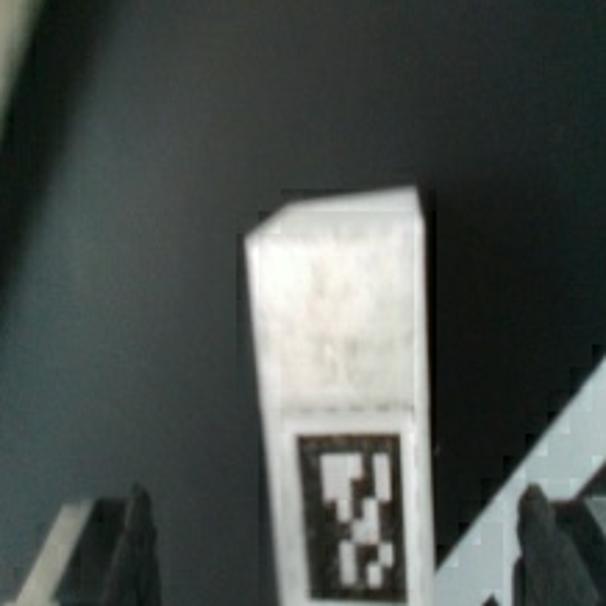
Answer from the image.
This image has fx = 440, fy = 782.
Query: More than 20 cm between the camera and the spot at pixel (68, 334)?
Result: no
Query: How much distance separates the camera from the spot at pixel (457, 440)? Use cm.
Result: roughly 10.7 cm
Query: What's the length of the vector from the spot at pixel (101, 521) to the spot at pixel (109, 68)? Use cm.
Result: roughly 6.6 cm
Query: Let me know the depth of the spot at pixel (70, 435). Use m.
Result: roughly 0.131 m
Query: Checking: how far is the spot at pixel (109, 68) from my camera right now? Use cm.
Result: roughly 11.1 cm
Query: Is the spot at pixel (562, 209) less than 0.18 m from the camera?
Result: yes
